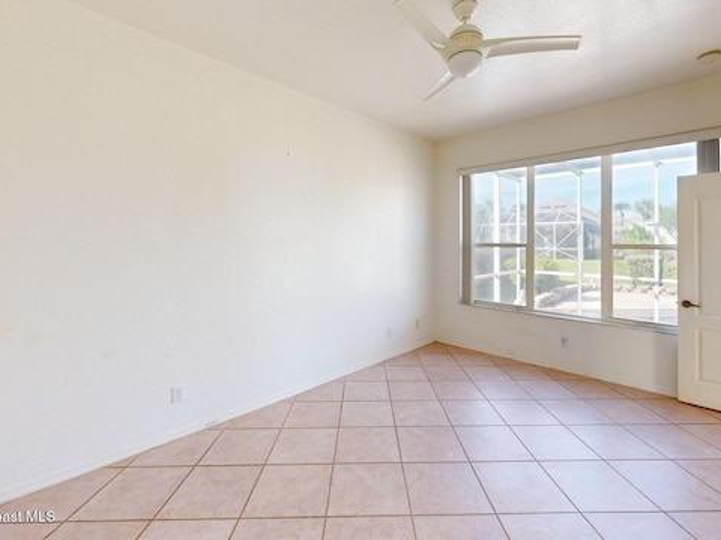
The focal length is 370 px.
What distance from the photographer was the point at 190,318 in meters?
2.70

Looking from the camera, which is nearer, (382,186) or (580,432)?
(580,432)

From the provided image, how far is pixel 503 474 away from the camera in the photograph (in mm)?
2142

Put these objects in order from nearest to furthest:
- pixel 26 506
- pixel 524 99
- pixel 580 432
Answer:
pixel 26 506 → pixel 580 432 → pixel 524 99

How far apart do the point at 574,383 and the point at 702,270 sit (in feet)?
4.75

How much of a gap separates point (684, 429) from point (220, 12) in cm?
423

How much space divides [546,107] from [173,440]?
441cm

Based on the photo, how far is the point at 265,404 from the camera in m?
3.14

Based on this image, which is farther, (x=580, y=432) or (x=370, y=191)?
(x=370, y=191)

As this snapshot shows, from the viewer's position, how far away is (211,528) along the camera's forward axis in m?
1.77

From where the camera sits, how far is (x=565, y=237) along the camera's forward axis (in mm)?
3979

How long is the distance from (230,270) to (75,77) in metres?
1.50

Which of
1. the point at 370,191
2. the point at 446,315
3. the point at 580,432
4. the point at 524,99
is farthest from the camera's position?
the point at 446,315

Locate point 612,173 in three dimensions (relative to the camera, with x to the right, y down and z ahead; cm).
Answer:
(251, -97, 360)

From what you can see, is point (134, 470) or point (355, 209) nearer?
point (134, 470)

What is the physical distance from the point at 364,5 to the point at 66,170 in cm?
198

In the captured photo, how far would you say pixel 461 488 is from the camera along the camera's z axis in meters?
2.03

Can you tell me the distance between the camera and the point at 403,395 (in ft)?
10.9

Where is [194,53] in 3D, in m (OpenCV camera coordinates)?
(-1.19, -1.57, 2.67)

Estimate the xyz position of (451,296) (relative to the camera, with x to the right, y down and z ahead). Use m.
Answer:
(1.23, 0.35, 4.90)

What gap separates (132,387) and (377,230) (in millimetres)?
2750

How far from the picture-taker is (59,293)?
7.07 feet

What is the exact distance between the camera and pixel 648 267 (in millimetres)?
3449
